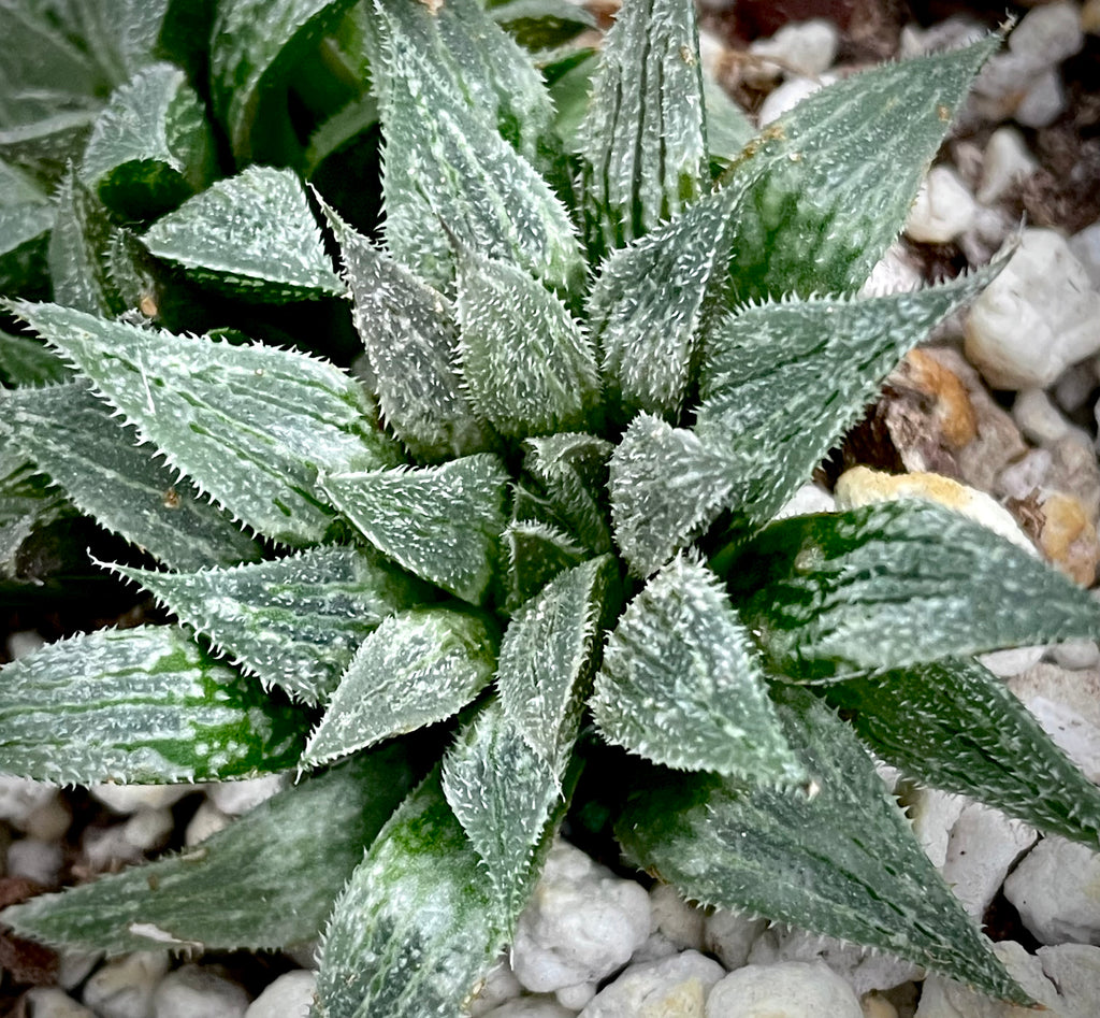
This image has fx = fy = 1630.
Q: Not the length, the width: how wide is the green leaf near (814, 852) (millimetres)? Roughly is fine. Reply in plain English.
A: The green leaf near (814, 852): about 10 mm.
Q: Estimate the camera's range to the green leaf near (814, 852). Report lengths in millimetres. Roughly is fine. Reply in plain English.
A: Close to 87 mm.
